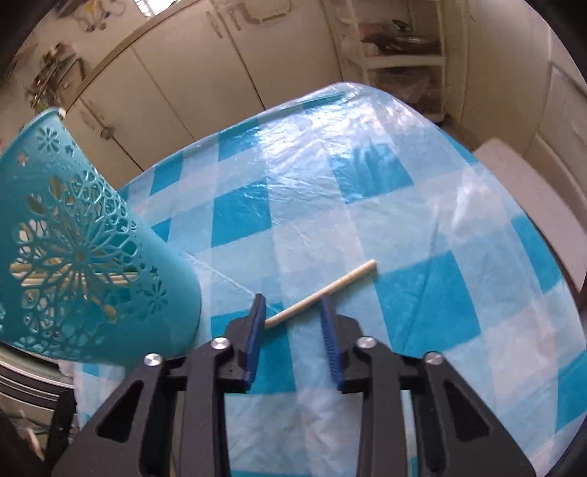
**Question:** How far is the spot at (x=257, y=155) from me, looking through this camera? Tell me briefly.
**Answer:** About 20.3 cm from the camera.

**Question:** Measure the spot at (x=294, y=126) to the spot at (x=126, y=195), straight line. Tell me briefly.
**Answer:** ~25.9 cm

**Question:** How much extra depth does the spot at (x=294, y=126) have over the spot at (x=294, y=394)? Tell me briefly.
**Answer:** About 10.8 cm.

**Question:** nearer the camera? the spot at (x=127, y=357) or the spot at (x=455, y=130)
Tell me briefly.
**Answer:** The spot at (x=127, y=357) is closer.

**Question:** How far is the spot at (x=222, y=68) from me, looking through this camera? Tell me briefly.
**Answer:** Roughly 65.8 cm from the viewpoint.

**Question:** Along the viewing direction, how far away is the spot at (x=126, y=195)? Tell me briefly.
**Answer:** About 26.1 cm from the camera.

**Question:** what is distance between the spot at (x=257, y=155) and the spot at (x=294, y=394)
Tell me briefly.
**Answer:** Roughly 19.8 cm in a straight line.

